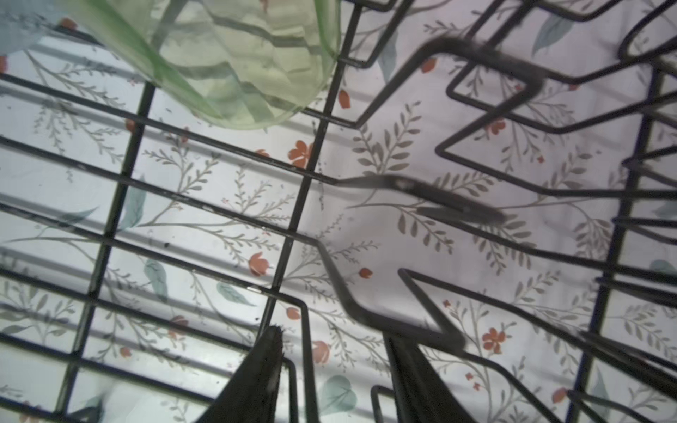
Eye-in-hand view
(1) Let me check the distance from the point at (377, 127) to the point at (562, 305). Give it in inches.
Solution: Best guess: 5.5 in.
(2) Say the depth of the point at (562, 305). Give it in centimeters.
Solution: The camera is 13.3 cm from the point at (562, 305).
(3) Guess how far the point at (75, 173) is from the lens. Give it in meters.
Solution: The depth is 0.127 m.
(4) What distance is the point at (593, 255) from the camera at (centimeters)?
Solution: Roughly 13.4 cm from the viewpoint.
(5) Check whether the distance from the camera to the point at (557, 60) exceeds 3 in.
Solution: Yes
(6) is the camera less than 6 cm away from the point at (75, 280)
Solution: No
